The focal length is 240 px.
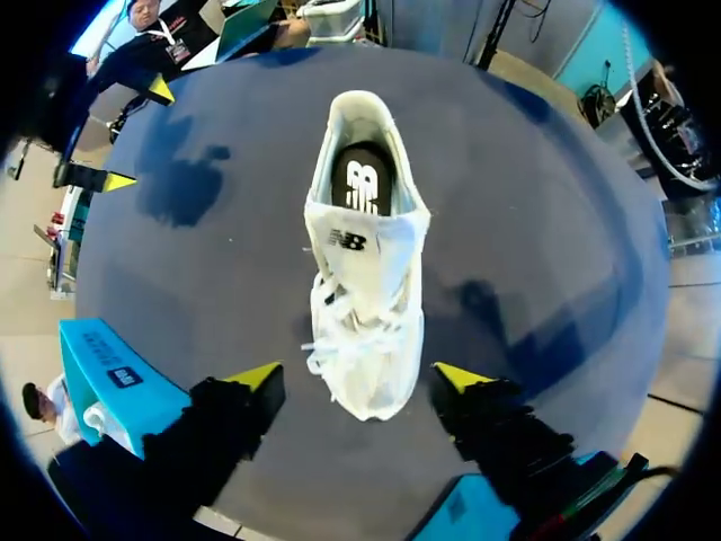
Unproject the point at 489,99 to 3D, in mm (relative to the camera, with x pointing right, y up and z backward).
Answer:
(204, 275, -254)

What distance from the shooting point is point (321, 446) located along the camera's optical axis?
0.796ft

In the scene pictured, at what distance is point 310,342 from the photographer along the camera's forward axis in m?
0.25

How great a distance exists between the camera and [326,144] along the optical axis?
178mm

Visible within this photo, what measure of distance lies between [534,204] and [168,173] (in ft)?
1.91

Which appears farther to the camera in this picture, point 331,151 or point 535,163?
point 535,163

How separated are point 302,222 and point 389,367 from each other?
7.15 inches

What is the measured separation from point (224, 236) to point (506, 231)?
13.84 inches

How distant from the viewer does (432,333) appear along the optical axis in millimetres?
243

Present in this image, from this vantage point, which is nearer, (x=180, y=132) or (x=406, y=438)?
(x=406, y=438)

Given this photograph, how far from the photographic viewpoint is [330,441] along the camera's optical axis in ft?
0.80

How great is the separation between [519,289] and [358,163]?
0.23 meters

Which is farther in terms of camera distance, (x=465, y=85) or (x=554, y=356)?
(x=465, y=85)

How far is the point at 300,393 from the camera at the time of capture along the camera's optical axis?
0.25 metres

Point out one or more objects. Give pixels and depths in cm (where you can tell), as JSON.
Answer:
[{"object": "dark insole", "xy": [361, 180], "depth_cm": 21.6}, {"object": "laces", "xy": [350, 338]}]

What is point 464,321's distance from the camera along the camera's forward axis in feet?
0.79

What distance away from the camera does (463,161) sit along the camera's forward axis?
25.2cm

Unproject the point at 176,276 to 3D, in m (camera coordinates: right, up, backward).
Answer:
(-0.269, -0.002, -0.276)
